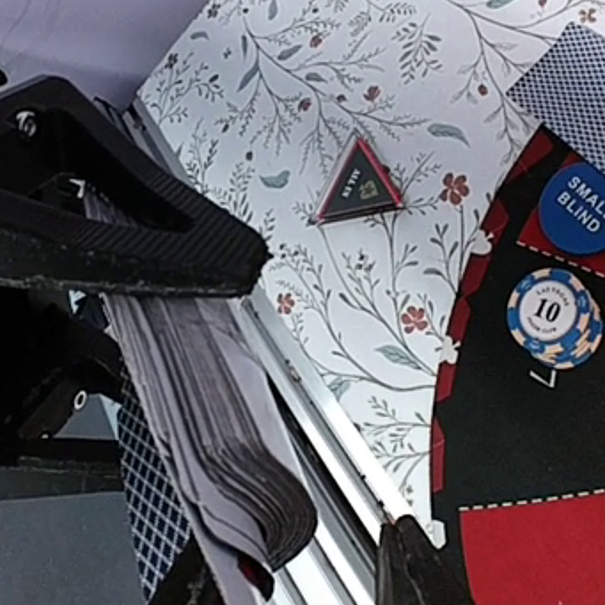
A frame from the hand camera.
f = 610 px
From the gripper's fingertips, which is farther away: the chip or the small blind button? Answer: the small blind button
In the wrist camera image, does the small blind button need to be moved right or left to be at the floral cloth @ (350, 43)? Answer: left
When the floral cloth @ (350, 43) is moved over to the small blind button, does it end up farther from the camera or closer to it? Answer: closer
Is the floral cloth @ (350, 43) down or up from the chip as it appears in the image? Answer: up
